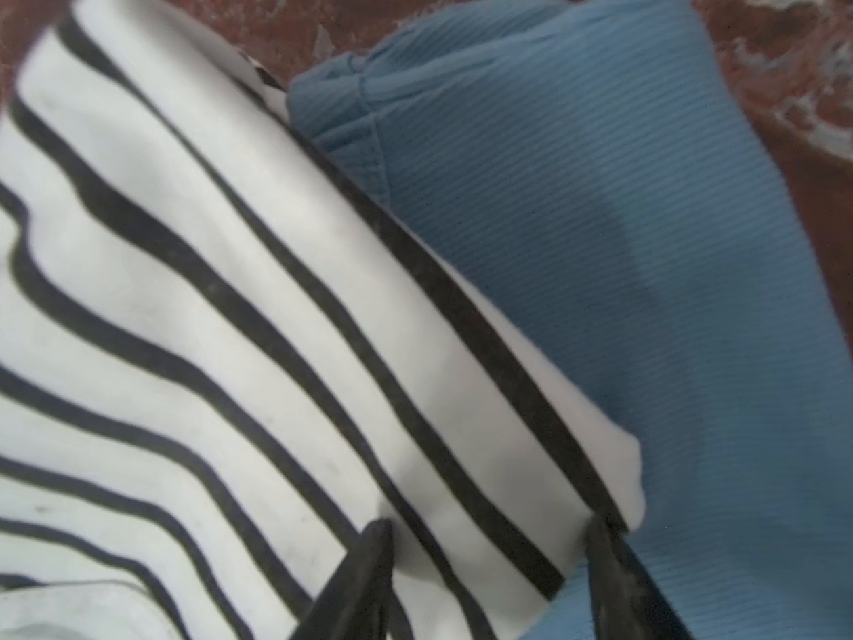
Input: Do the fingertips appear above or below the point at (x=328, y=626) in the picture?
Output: In the picture, the fingertips are above the point at (x=328, y=626).
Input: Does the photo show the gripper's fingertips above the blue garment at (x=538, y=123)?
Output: No.
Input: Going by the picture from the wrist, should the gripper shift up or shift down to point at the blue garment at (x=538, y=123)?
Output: Shift up.
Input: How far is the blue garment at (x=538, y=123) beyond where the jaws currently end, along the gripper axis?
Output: 3.0 centimeters.
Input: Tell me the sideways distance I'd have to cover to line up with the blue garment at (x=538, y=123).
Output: I'd say 1.0 centimeters to the right.
